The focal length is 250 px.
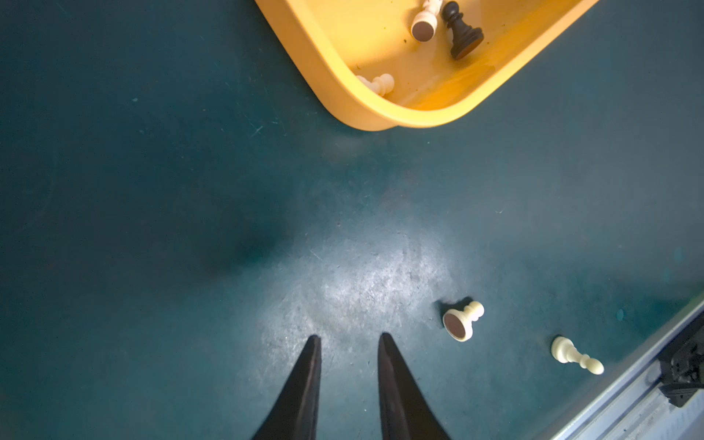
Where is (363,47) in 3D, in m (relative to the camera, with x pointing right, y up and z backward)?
(0.009, 0.098, -0.155)

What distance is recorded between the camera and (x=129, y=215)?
128 mm

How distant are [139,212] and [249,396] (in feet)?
0.39

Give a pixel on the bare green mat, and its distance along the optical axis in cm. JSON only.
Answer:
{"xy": [152, 190], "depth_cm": 13.0}

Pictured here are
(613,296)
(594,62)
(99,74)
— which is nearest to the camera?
(99,74)

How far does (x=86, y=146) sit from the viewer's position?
0.12 m

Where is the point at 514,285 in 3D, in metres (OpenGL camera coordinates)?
(0.139, -0.056, -0.206)

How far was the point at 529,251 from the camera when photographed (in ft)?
0.69

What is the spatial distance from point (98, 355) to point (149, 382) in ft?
0.09

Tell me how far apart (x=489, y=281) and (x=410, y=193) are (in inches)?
3.88

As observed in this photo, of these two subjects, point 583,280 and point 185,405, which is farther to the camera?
point 583,280

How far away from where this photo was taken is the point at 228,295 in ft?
0.47

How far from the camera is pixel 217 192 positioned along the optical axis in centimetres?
13.9

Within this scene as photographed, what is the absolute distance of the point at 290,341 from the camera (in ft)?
0.51

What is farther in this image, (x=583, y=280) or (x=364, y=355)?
(x=583, y=280)

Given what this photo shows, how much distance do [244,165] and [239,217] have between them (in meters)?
0.03

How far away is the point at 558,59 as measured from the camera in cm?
20.5

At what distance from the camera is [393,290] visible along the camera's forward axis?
0.17 m
